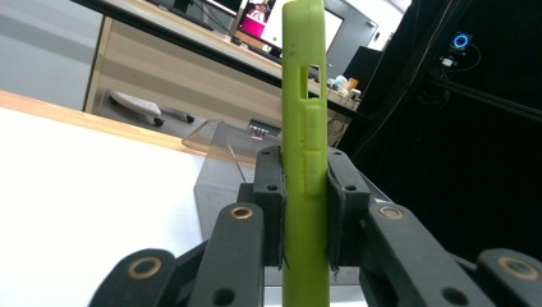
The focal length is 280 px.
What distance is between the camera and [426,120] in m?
1.48

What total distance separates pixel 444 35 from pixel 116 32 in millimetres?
1494

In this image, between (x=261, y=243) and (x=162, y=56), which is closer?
(x=261, y=243)

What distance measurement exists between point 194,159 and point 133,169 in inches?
4.18

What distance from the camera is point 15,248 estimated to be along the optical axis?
0.20m

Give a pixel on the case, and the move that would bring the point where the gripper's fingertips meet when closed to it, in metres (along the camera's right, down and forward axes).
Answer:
[306,96], offset (0.002, -0.026, -0.022)

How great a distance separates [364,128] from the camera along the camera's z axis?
1511 millimetres

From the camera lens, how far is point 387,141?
59.90 inches

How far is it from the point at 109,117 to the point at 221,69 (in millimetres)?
854

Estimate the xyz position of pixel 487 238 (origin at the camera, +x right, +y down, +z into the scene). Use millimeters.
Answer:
(888, 351, 1133)

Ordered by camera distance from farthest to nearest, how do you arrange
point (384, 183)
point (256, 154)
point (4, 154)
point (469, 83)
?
point (384, 183) > point (469, 83) > point (256, 154) > point (4, 154)

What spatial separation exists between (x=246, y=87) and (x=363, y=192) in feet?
4.87

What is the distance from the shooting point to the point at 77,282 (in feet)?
0.66

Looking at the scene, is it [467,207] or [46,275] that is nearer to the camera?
[46,275]

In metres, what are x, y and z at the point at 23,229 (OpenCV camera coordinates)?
(-0.196, 0.060, 0.218)

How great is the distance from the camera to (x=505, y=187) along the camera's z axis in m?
1.12

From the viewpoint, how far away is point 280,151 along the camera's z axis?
110 millimetres

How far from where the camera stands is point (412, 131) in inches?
59.80
